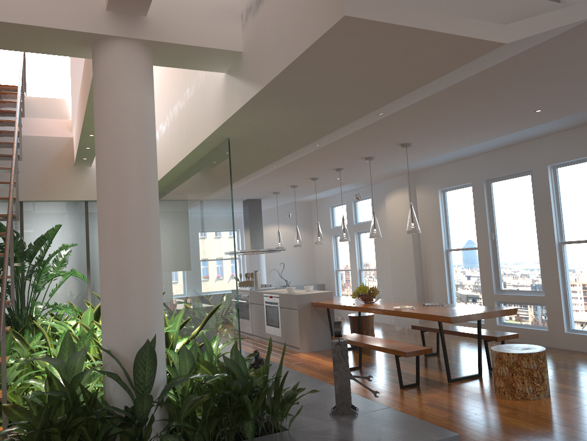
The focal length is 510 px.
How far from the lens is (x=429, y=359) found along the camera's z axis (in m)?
6.32

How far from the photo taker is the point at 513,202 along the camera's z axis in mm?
7139

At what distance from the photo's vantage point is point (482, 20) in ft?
8.19

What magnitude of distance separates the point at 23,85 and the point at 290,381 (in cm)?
448

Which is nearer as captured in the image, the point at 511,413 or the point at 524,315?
the point at 511,413

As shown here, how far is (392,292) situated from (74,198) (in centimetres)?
569

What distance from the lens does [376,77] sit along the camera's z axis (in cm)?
271

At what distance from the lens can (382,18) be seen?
2.06m

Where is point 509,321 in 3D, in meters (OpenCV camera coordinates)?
(3.09, 1.44, 7.26)

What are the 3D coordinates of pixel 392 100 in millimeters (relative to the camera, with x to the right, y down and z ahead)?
(611, -737, 3121)

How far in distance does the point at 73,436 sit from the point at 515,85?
365 cm

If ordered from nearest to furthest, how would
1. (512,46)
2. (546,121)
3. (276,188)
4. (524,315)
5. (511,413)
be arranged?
(512,46)
(511,413)
(546,121)
(524,315)
(276,188)

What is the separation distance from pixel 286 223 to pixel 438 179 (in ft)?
15.1

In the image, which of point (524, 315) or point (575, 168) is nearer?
point (575, 168)

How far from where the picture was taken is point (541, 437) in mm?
3517

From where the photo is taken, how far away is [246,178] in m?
6.02

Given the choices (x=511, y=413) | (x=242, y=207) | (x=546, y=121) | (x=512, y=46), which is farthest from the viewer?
(x=242, y=207)

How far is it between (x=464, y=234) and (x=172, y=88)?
5.29 metres

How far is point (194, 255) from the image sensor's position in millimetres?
4747

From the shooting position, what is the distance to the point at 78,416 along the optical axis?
251 cm

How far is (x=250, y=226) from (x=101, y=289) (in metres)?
6.82

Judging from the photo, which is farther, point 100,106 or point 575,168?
point 575,168

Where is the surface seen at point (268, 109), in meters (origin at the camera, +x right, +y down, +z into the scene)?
(-0.15, -0.69, 3.14)
